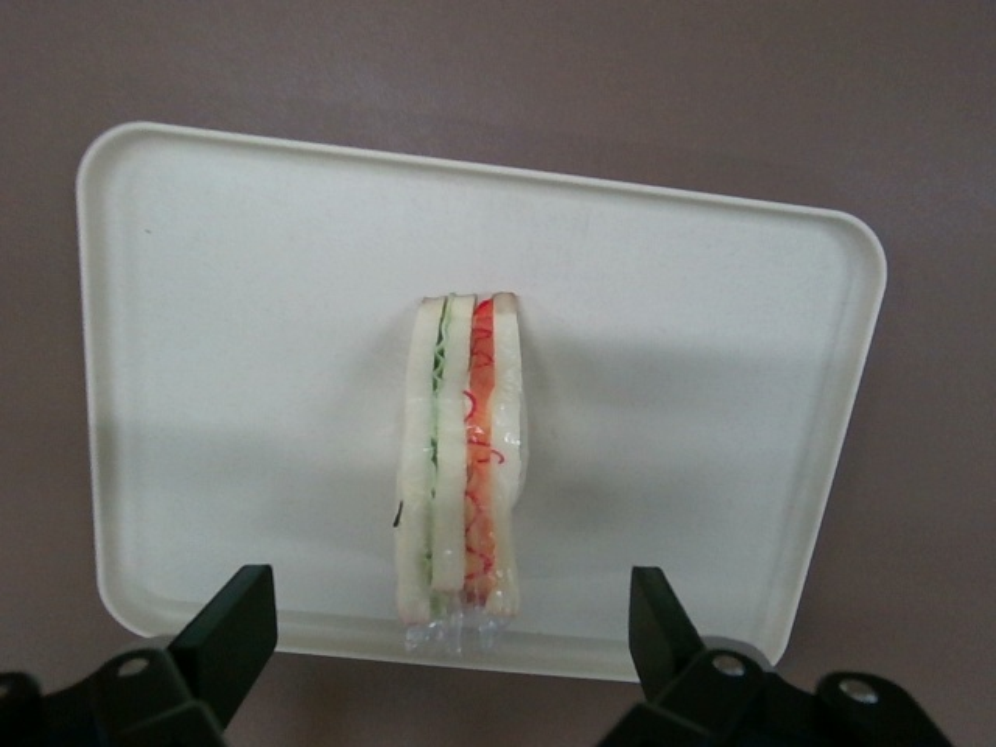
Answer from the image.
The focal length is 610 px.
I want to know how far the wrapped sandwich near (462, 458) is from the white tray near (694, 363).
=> Roughly 13.6cm.
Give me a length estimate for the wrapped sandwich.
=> My estimate is 14.9cm.
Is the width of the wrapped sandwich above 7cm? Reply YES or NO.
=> NO
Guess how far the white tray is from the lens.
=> Roughly 30.6cm.
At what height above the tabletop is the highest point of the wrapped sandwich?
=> Its top is 9.5cm up.
